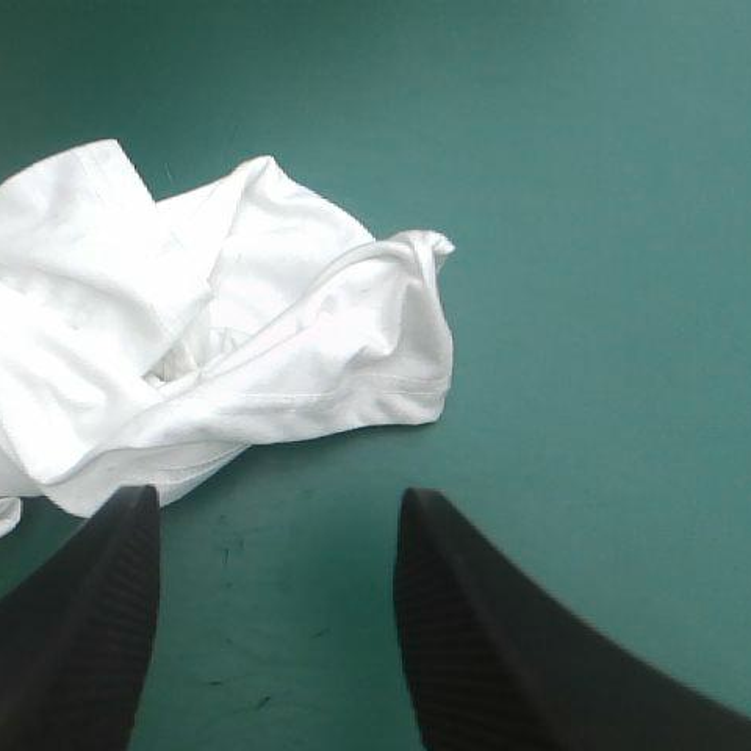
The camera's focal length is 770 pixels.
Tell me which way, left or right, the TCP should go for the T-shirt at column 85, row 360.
left
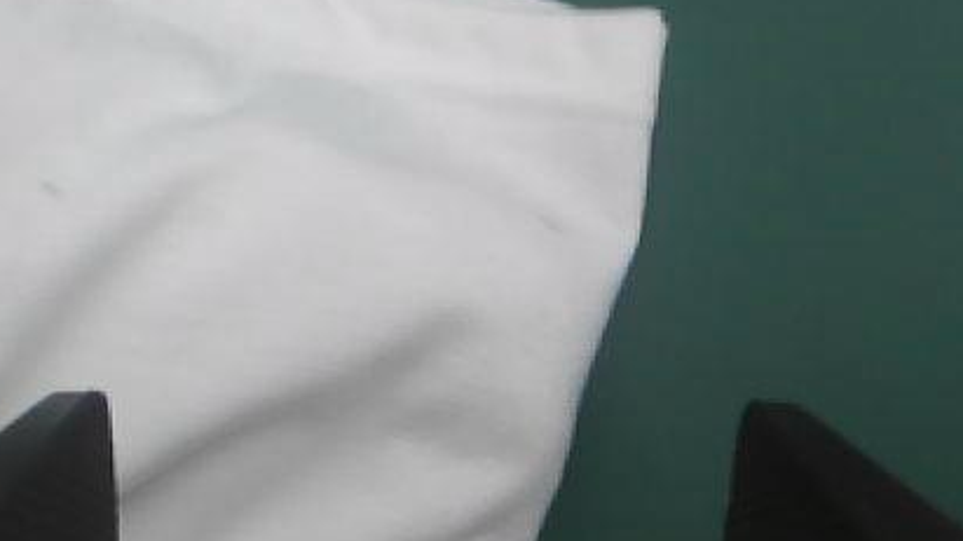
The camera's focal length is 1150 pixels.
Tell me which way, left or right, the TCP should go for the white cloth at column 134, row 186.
left
